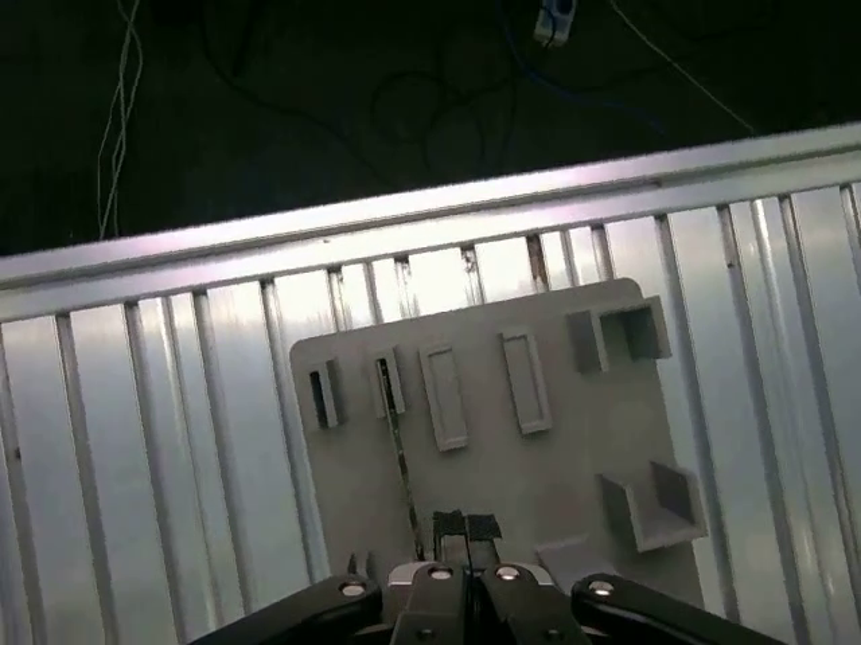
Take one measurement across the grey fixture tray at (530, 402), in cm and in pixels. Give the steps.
Physical size ≈ 20.5 cm
Edge pixels: (319, 506), (669, 438)
Apparent size = sqrt((669 - 319)^2 + (506 - 438)^2) = 357 px
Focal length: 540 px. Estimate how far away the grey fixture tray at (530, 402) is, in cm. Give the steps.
Distance = focal length * physical size / apparent size = 540 * 20.5 / 357 = 31.0 cm
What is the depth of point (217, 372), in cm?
31.1
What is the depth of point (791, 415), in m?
0.320
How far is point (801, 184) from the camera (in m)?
0.324
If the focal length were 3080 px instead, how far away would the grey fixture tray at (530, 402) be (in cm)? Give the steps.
Distance = focal length * physical size / apparent size = 3080 * 20.5 / 357 = 176.9 cm
